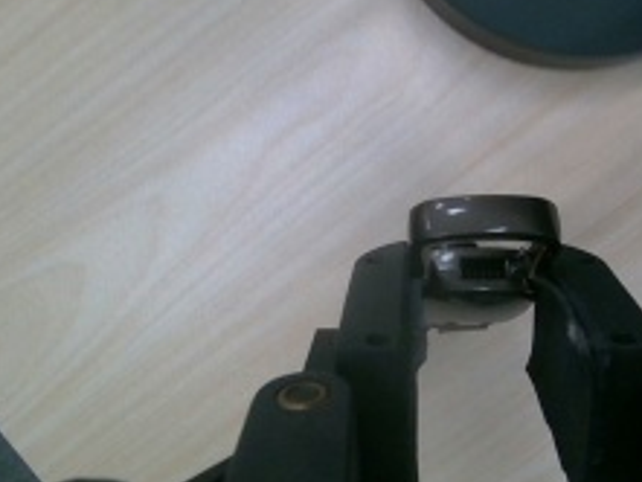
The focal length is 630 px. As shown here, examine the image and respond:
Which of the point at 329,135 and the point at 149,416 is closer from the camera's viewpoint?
the point at 329,135

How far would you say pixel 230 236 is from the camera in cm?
25.3

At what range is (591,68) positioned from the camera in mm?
224

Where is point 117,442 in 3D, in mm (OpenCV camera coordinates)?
(-81, 82, 269)

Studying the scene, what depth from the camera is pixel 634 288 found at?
23.0 cm

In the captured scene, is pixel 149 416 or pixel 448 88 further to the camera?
pixel 149 416

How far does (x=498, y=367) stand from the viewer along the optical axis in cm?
24.2

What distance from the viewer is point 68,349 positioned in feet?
0.879

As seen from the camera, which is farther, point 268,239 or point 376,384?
point 268,239

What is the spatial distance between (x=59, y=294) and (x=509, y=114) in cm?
18.9

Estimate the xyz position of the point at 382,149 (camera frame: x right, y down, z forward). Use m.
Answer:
(0.024, -0.035, 0.240)

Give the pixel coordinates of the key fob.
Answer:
(483, 225)

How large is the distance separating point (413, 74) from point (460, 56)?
0.018 m

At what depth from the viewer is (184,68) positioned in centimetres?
24.9

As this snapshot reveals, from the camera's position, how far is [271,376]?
0.257 meters

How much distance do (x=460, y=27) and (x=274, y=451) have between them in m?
0.194

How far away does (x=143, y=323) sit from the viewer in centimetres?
26.2

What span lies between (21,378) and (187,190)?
103 mm
